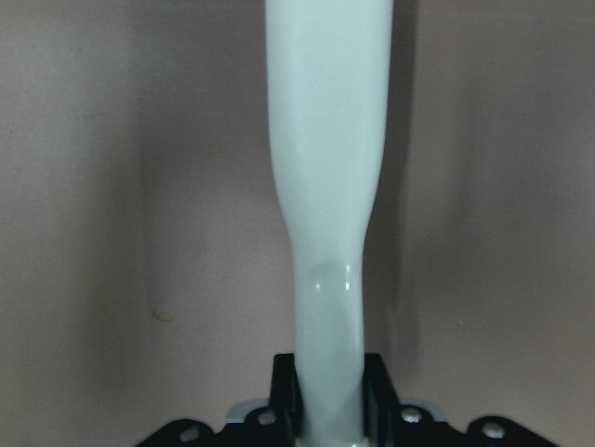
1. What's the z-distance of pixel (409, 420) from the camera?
11.2 centimeters
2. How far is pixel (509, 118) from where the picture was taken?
19.7 centimeters
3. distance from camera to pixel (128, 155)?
19.8 centimeters
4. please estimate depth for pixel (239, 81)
19.1 centimeters
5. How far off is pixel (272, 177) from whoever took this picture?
20.2 centimeters
